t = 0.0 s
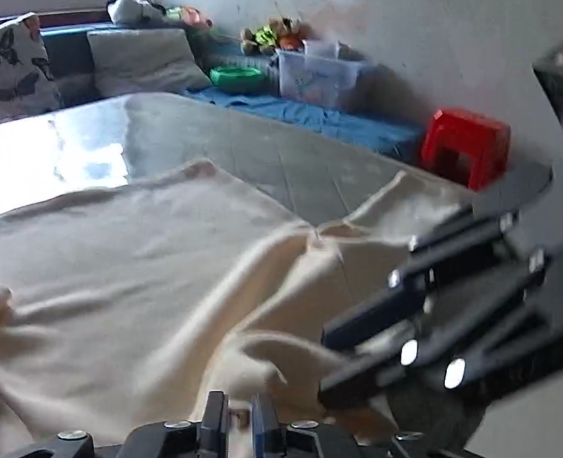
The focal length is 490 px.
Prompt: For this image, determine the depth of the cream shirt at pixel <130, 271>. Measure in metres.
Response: 0.31m

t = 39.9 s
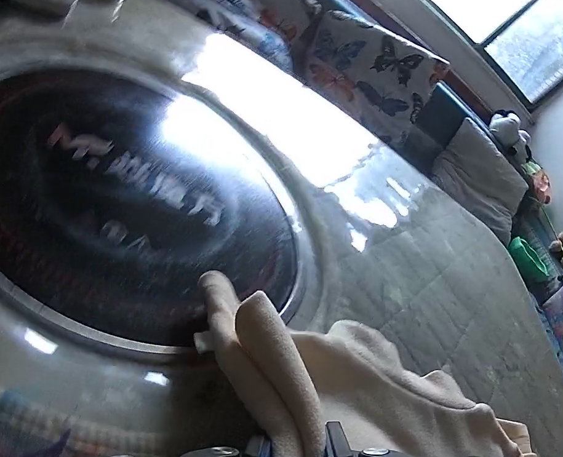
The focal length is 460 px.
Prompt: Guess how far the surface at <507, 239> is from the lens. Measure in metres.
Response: 2.21m

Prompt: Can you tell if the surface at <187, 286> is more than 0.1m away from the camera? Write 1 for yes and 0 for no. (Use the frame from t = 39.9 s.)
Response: 1

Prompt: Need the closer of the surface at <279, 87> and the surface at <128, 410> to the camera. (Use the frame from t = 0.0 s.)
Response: the surface at <128, 410>

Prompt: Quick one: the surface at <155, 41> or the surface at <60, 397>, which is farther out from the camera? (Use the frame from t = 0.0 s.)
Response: the surface at <155, 41>

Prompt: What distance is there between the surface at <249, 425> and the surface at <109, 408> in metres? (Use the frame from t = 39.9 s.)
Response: 0.06m

